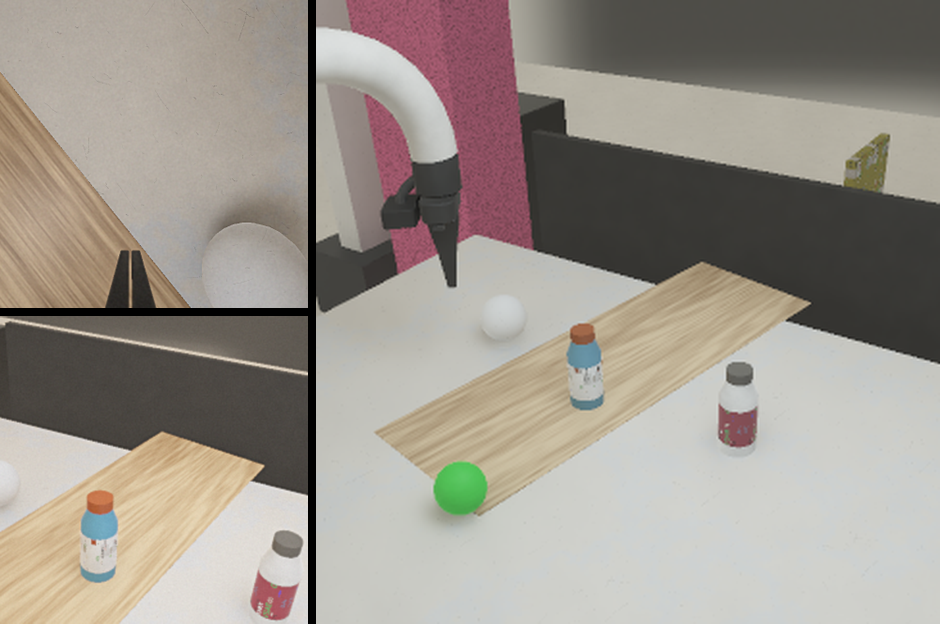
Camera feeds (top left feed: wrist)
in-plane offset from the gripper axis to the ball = 7.1 cm to the right, 4.1 cm down
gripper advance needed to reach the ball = 6.3 cm
